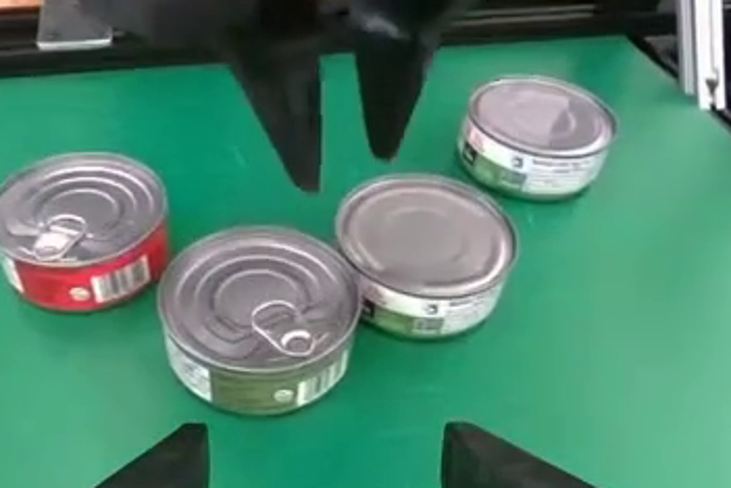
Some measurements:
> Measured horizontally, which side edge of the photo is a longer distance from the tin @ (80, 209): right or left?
right
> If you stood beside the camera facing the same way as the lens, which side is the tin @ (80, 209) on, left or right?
left
